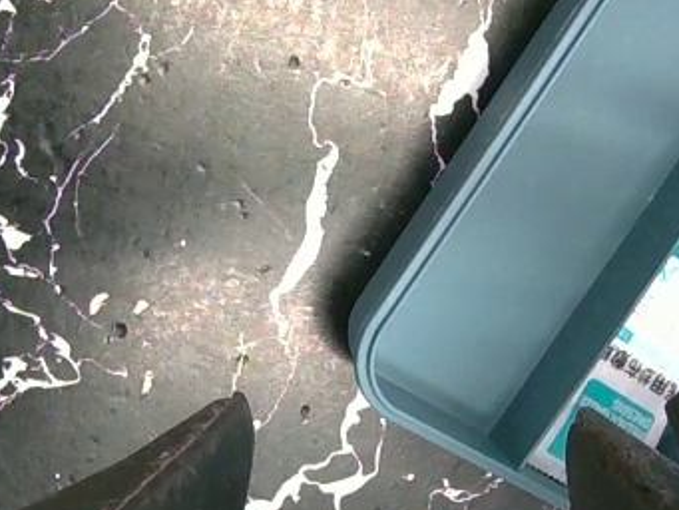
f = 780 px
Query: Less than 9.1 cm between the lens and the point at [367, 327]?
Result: No.
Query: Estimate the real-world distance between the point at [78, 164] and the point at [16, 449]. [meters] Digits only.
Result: 0.086
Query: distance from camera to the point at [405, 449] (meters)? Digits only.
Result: 0.269
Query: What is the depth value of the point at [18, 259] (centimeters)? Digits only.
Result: 22.1
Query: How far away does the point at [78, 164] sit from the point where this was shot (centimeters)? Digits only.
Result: 21.9
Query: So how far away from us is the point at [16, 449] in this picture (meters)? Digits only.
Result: 0.234
